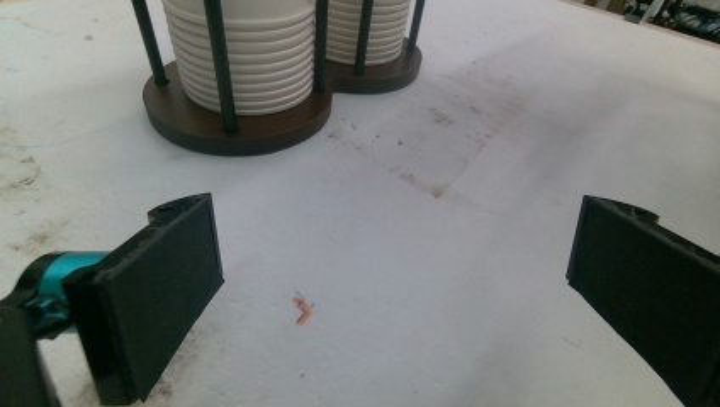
At what distance from the camera does the point at (245, 292) appear?
Options: 13.7 centimetres | 8.1 centimetres | 4.7 centimetres | 2.8 centimetres
13.7 centimetres
Length of the straight line joining the small orange scrap at (303, 309) and the point at (581, 351)?
Options: 10.5 centimetres | 2.6 centimetres | 5.2 centimetres
10.5 centimetres
Nearer to camera: the point at (608, 121), or the point at (581, 351)?
Options: the point at (581, 351) | the point at (608, 121)
the point at (581, 351)
From the camera's point of view, is the point at (270, 107) or the small orange scrap at (303, 309) farther away?
Options: the point at (270, 107) | the small orange scrap at (303, 309)
the point at (270, 107)
What distance separates the point at (405, 358) from the camera?
Options: 12.7 centimetres | 27.6 centimetres | 60.1 centimetres
12.7 centimetres
